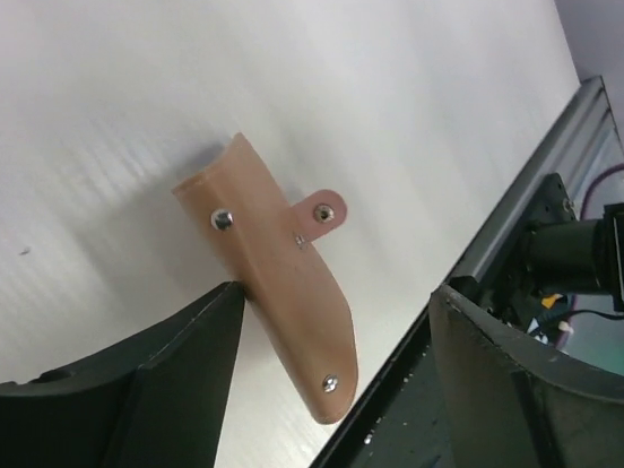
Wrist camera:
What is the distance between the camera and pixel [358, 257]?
266 mm.
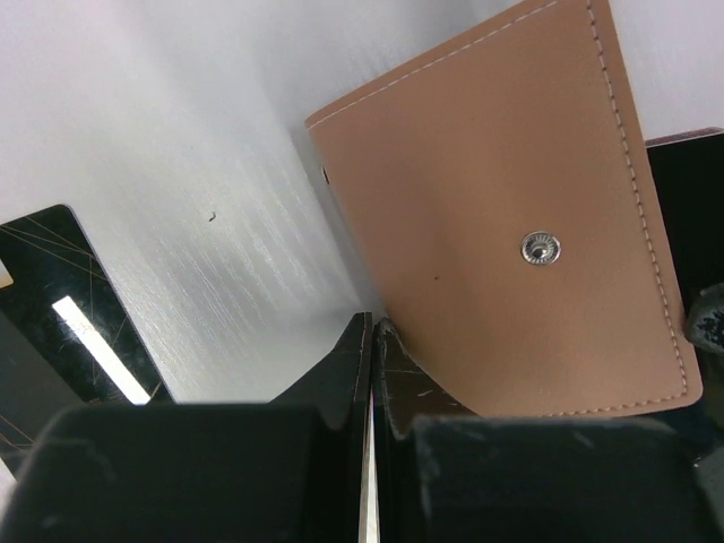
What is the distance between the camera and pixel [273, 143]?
134 mm.
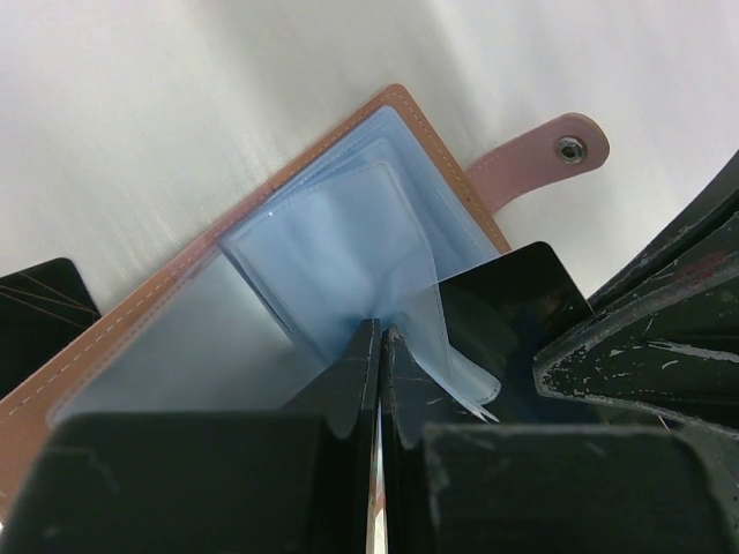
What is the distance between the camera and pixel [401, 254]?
151 mm.
